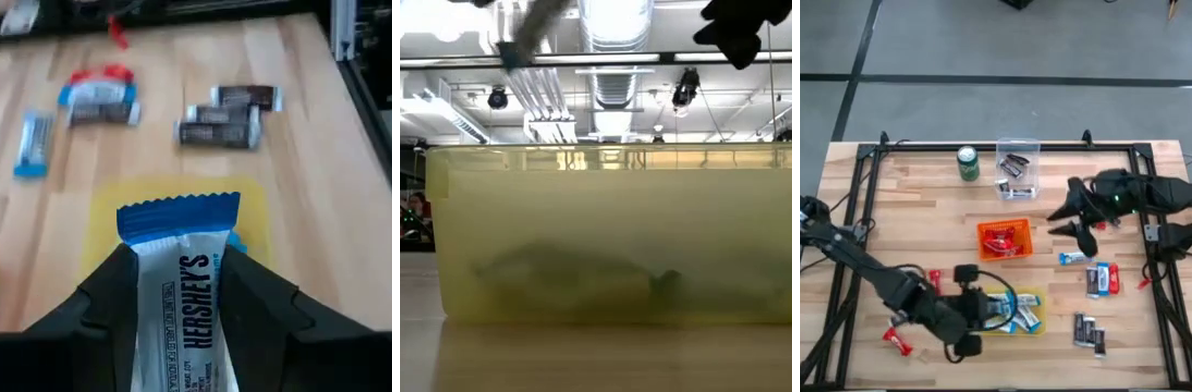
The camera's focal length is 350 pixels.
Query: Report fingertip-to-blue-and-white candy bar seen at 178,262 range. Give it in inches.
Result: My estimate: 0.5 in.
